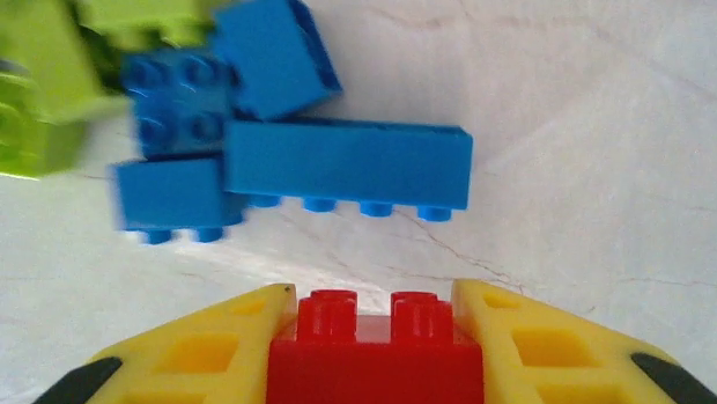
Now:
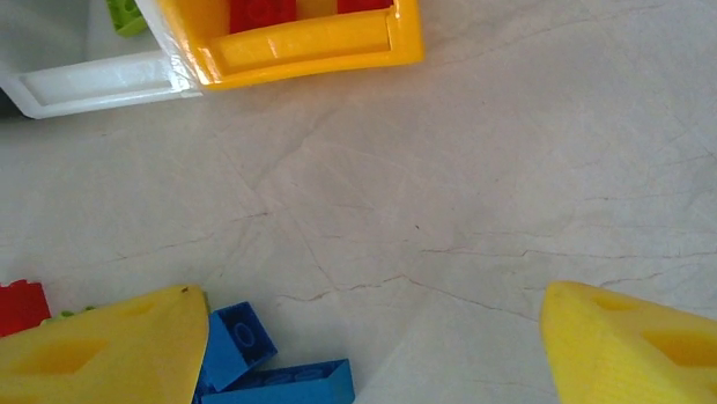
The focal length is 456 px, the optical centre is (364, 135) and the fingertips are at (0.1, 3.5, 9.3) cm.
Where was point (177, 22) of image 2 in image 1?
out of view
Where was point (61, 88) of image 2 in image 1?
out of view
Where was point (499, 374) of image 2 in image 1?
[688, 190]
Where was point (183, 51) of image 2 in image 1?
out of view
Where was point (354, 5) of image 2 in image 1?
out of view
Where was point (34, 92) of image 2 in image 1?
out of view
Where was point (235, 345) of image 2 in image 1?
[303, 46]
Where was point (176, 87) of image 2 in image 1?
out of view
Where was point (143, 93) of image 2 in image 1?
out of view
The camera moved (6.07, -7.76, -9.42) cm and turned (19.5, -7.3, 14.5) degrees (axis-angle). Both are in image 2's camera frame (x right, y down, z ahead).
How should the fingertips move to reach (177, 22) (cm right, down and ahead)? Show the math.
In image 1: out of view, so can't triangulate
Depth ≈ 21.9 cm
Right of the camera = (x − centre x) × depth / focal length = (177 − 364) × 21.9 / 456 = -9.0 cm
Down from the camera = (y − centre y) × depth / focal length = (22 − 135) × 21.9 / 456 = -5.4 cm
Offset = (right, down, depth) − fingertips = (-9.0, -5.4, 21.9) − (0.1, 3.5, 9.3) = (-9.1, -8.9, 12.6) cm
Between the fingers? no
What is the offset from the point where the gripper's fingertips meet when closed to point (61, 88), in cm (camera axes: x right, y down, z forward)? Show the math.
In image 1: out of view, so can't triangulate
Depth ≈ 25.7 cm
Right of the camera ≈ -17.3 cm
Down from the camera ≈ -2.7 cm
Offset = (right, down, depth) − fingertips = (-17.3, -2.7, 25.7) − (0.1, 3.5, 9.3) = (-17.4, -6.2, 16.4) cm
Between the fingers? no
